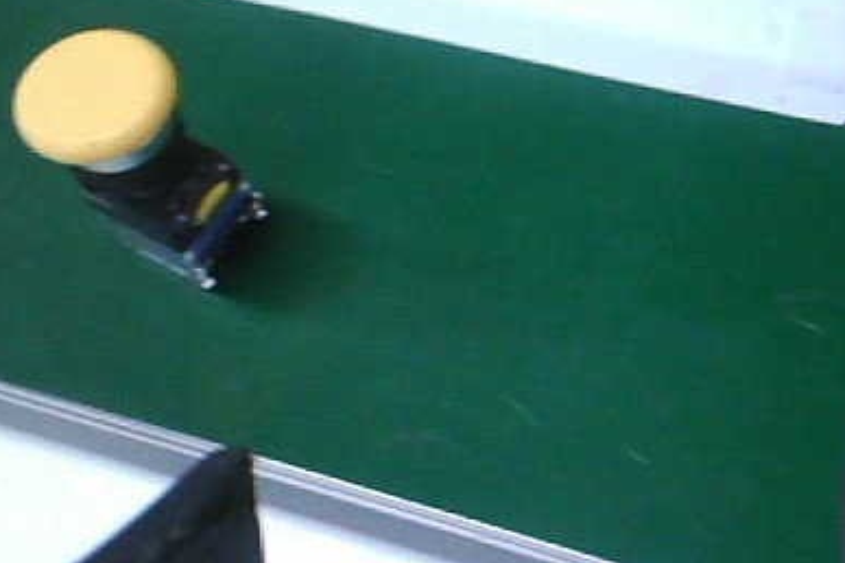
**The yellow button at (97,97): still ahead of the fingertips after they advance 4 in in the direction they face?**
yes

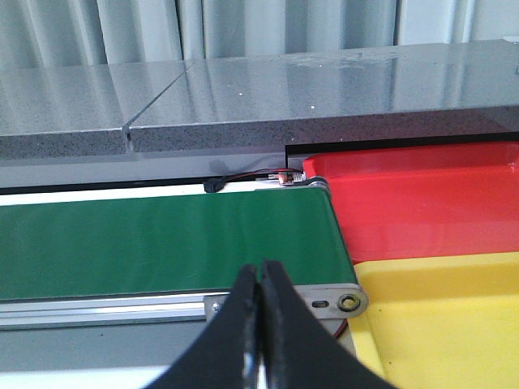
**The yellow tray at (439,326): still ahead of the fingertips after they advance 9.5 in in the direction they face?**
no

